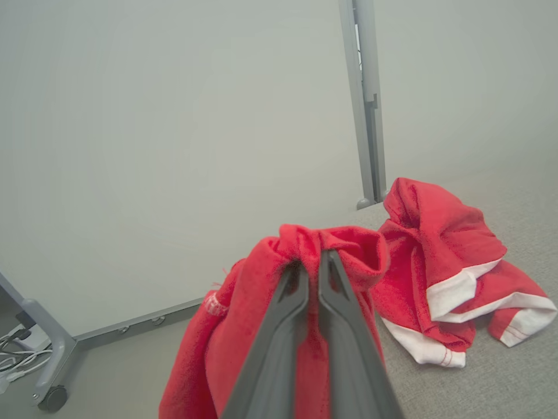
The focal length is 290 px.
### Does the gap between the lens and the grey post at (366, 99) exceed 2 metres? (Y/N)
N

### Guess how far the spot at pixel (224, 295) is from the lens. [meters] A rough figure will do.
0.13 metres

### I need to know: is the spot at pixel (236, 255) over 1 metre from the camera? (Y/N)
N

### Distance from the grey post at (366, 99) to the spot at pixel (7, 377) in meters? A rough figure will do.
1.32 metres

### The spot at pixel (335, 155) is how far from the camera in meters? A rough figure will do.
0.75 metres

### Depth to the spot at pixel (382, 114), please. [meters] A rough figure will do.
0.72 metres

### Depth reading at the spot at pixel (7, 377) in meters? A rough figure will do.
0.88 metres

